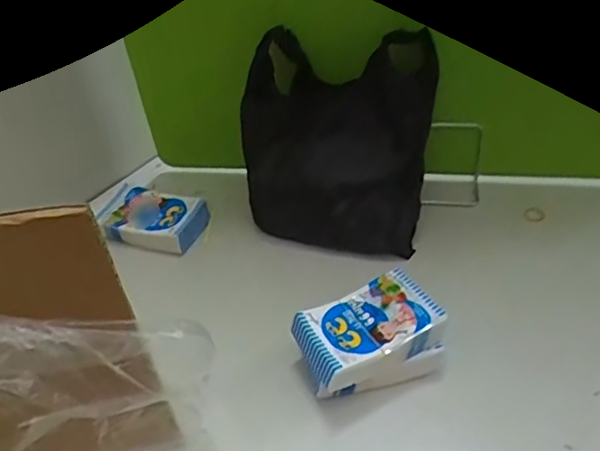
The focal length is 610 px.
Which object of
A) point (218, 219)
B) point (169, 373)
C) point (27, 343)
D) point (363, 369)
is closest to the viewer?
point (27, 343)

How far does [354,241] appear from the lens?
606 mm

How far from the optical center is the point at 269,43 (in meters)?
0.58

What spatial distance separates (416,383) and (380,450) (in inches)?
2.58

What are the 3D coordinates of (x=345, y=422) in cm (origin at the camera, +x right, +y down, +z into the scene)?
(3.5, 15.3, 47.2)

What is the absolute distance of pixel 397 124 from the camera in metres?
0.57

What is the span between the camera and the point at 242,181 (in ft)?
2.15

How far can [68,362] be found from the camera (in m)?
0.29

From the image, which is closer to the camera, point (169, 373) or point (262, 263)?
point (169, 373)

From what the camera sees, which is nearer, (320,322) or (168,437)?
(168,437)

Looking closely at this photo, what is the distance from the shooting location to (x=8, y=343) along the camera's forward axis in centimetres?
27.3

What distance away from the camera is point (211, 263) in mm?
635

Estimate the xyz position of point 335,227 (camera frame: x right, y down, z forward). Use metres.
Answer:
(0.036, 0.002, 0.609)

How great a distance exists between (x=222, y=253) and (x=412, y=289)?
0.22 meters

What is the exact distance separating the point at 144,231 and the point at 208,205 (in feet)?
0.27

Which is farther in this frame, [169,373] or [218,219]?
[218,219]

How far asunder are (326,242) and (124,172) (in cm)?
28.0

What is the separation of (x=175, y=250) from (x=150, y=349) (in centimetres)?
29.7

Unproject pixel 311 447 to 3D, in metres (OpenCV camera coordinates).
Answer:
(0.009, 0.169, 0.461)

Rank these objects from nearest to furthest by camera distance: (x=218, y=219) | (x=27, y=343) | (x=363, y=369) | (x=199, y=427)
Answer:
(x=27, y=343), (x=199, y=427), (x=363, y=369), (x=218, y=219)

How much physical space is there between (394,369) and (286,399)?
91 mm

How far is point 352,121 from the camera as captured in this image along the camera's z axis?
58.0 cm

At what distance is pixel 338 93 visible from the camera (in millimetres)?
584
